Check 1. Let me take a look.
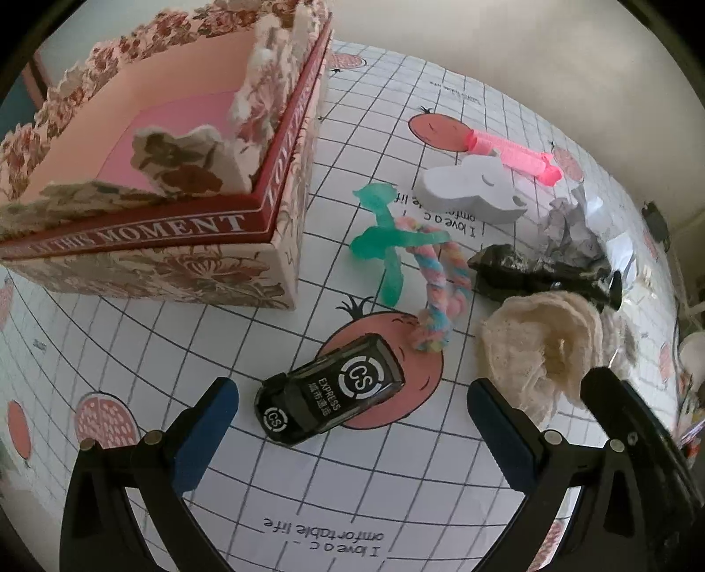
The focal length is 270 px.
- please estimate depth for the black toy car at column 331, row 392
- The estimated depth of the black toy car at column 331, row 392 from the camera is 100 mm.
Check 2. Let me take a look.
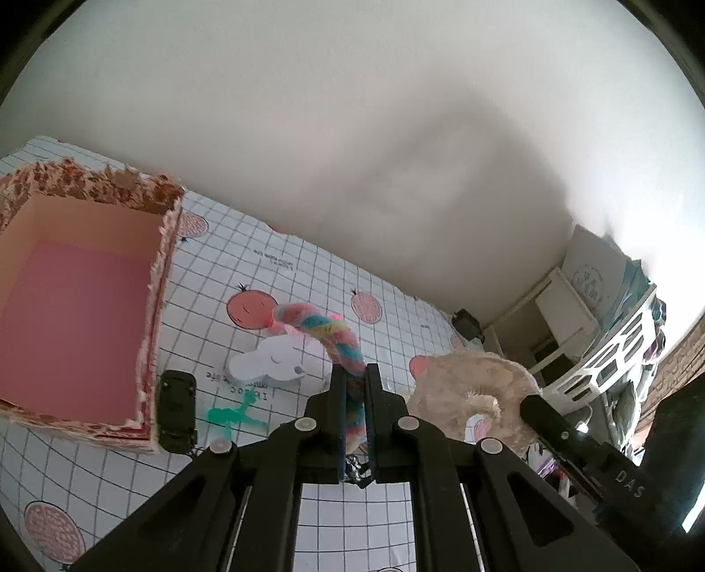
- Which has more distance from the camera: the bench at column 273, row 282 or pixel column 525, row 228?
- Between the bench at column 273, row 282 and pixel column 525, row 228, the one that lies farther from the camera is pixel column 525, row 228.
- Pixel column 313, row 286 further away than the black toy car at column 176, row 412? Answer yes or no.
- Yes.
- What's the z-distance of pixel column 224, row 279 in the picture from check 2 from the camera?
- Pixel column 224, row 279 in the picture from check 2 appears at a camera distance of 304 mm.
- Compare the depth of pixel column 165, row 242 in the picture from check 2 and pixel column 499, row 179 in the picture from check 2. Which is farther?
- As for pixel column 165, row 242 in the picture from check 2 and pixel column 499, row 179 in the picture from check 2, the farther away is pixel column 499, row 179 in the picture from check 2.
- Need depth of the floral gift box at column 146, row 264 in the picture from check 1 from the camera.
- The floral gift box at column 146, row 264 in the picture from check 1 is at a depth of 75 mm.
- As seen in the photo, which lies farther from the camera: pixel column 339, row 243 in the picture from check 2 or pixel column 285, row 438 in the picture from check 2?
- Between pixel column 339, row 243 in the picture from check 2 and pixel column 285, row 438 in the picture from check 2, the one lying at greater depth is pixel column 339, row 243 in the picture from check 2.
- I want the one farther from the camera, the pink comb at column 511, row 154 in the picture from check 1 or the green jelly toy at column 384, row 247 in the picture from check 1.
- Of the pink comb at column 511, row 154 in the picture from check 1 and the green jelly toy at column 384, row 247 in the picture from check 1, the one sitting further away is the pink comb.
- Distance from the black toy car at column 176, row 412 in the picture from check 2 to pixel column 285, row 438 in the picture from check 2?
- Pixel column 285, row 438 in the picture from check 2 and the black toy car at column 176, row 412 in the picture from check 2 are 164 mm apart.
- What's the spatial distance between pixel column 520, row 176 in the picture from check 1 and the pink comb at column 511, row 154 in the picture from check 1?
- The actual distance between pixel column 520, row 176 in the picture from check 1 and the pink comb at column 511, row 154 in the picture from check 1 is close to 27 mm.
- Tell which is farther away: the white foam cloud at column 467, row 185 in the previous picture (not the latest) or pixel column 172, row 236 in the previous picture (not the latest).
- For the white foam cloud at column 467, row 185 in the previous picture (not the latest) versus pixel column 172, row 236 in the previous picture (not the latest), the deeper object is the white foam cloud at column 467, row 185 in the previous picture (not the latest).
